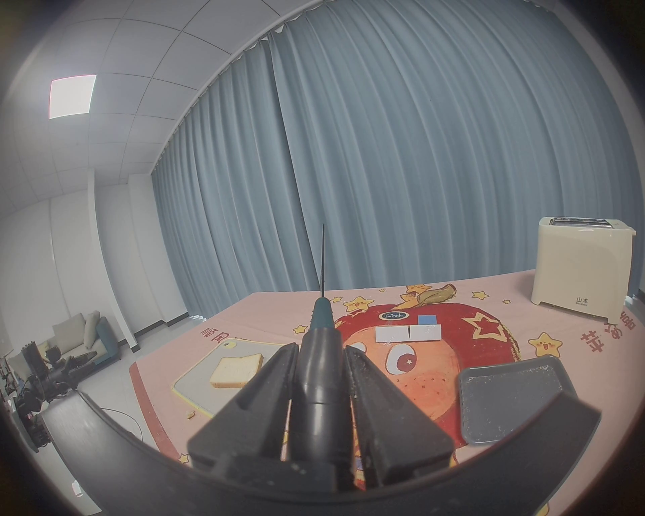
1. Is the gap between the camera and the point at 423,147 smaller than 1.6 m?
yep
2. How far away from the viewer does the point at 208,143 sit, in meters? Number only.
1.38
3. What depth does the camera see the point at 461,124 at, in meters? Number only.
0.59
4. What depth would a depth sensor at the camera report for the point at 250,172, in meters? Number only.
1.22
